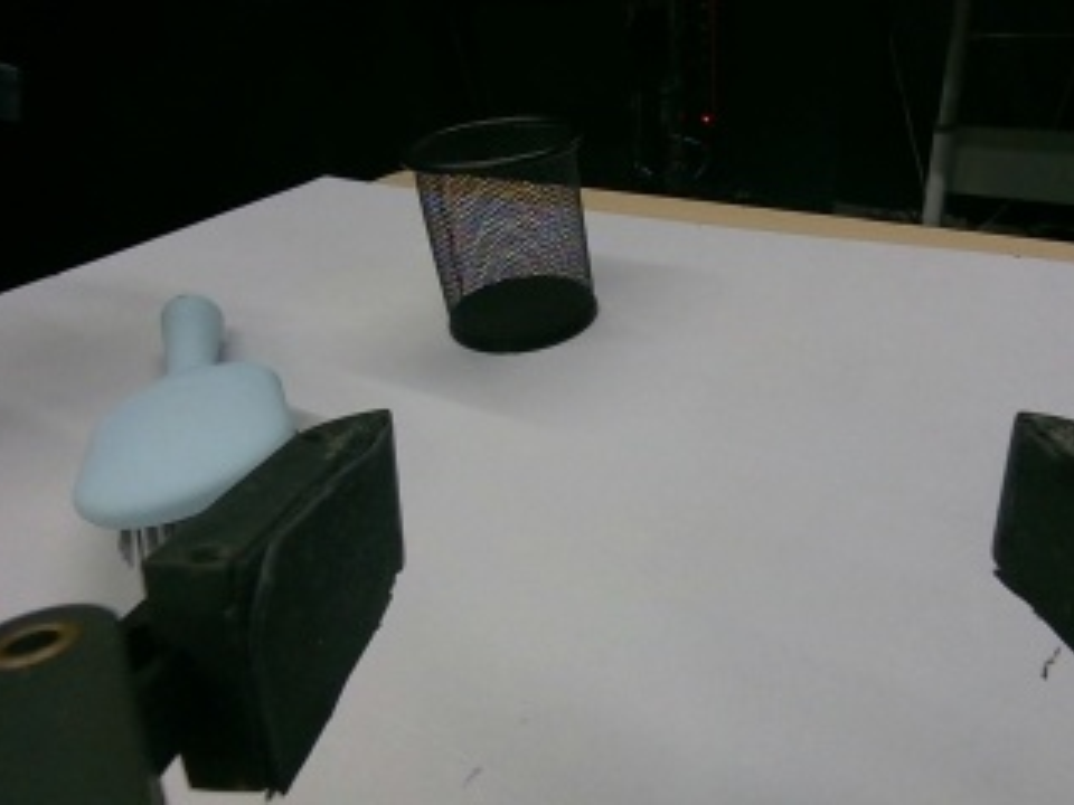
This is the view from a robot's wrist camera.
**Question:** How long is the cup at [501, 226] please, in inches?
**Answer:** Approximately 5.0 in.

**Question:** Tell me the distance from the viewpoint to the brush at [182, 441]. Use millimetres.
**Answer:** I'd say 263 mm.

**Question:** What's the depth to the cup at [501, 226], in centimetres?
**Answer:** Looks like 34.0 cm.

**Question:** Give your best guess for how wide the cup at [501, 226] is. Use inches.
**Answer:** 3.0 in, roughly.

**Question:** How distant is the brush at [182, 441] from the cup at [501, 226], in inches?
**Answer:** ~6.3 in

